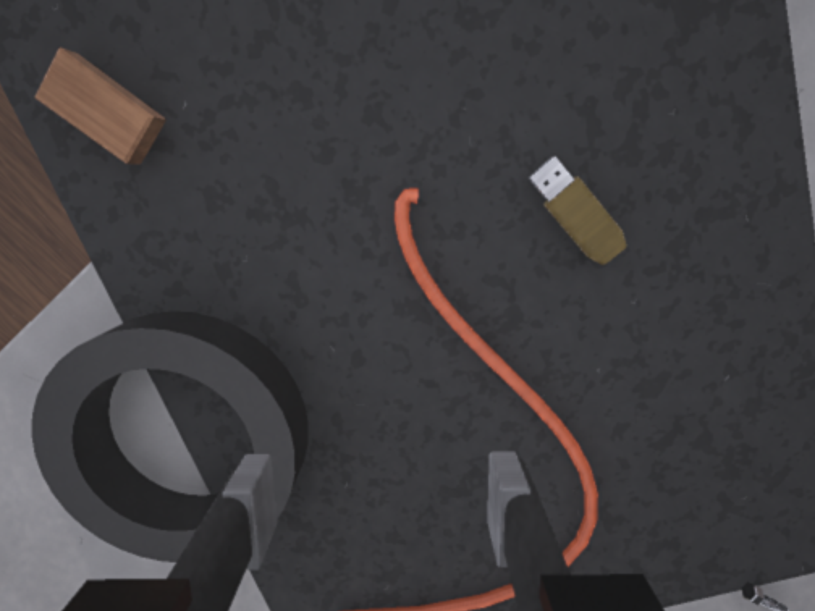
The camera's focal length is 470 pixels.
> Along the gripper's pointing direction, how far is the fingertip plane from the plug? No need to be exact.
6 cm
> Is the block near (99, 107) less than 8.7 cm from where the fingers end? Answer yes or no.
no
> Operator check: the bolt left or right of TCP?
right
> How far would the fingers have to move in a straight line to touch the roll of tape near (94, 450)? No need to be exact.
15 cm
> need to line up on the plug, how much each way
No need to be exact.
7 cm right, then 8 cm up
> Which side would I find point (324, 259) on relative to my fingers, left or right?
left
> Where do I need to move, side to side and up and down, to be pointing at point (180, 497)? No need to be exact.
10 cm left, then 6 cm down
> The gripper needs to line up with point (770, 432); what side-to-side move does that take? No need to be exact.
17 cm right
